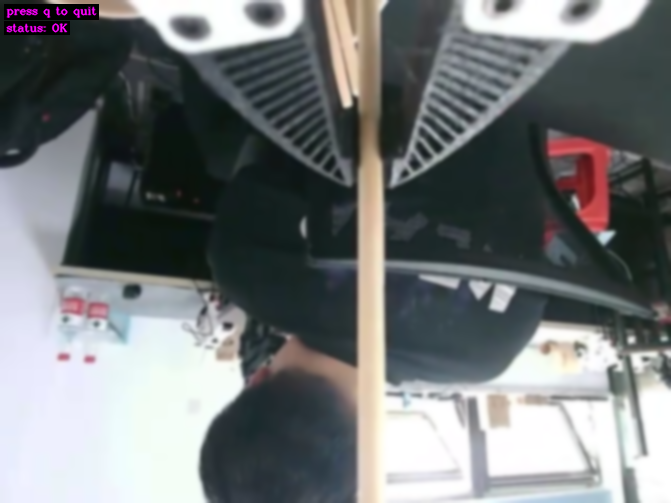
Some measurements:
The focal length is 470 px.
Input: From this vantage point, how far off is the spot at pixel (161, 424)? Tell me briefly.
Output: Depth: 113.4 cm.
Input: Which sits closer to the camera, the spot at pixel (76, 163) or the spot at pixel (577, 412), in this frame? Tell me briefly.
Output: The spot at pixel (76, 163).
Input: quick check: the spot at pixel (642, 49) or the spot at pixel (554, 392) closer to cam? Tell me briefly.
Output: The spot at pixel (642, 49) is in front.
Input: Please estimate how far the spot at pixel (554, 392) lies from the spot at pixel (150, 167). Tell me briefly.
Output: About 152.4 cm, straight-line.
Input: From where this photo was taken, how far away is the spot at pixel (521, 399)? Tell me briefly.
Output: Approximately 169.8 cm.
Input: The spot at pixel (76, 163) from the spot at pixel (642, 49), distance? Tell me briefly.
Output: Somewhere around 98.2 cm.
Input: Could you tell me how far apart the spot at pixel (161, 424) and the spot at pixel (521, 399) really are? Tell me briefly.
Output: Somewhere around 121.1 cm.
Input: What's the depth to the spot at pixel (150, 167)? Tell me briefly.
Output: It's 101.1 cm away.
